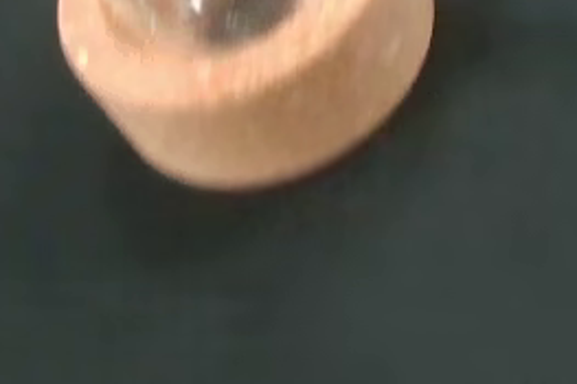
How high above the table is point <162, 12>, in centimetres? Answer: Approx. 3.7 centimetres
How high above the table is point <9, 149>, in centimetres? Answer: Approx. 0.0 centimetres
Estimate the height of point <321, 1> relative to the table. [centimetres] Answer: Approx. 3.0 centimetres
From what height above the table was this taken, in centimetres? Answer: Approx. 22.9 centimetres
